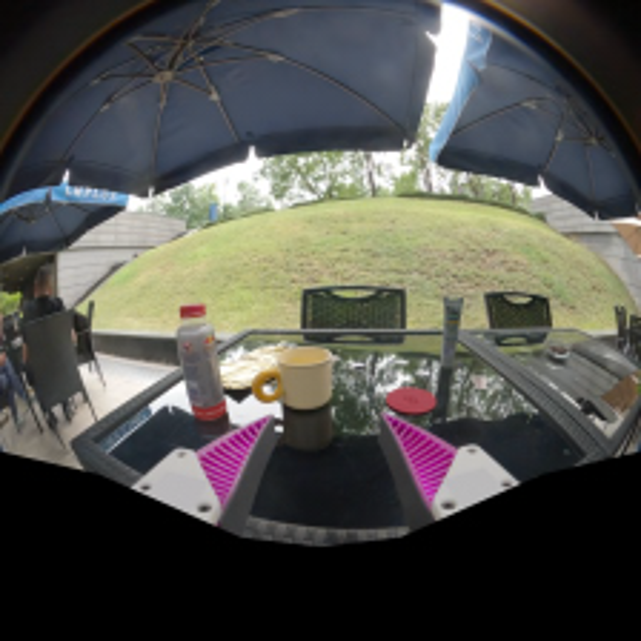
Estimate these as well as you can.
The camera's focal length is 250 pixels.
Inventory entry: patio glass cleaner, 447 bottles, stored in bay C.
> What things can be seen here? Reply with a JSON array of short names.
["yellow mug", "bottle with red cap", "round red disc", "upright tube", "glass-topped table", "chairs", "umbrellas", "grassy mound", "trees", "pink and grey gripper fingers"]
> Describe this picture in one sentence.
A wide-angle view from a gripper shows an outdoor glass-topped table holding several small items, under dark umbrellas and facing a grassy mound with trees behind it.
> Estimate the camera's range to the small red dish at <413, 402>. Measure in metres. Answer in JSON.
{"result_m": 0.387}
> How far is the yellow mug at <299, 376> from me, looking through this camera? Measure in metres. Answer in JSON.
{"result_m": 0.363}
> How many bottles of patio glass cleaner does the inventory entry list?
447 bottles
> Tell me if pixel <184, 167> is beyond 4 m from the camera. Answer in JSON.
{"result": false}
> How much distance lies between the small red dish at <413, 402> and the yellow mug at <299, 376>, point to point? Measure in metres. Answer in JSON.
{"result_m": 0.198}
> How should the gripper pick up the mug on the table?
By its handle, keeping it upright.
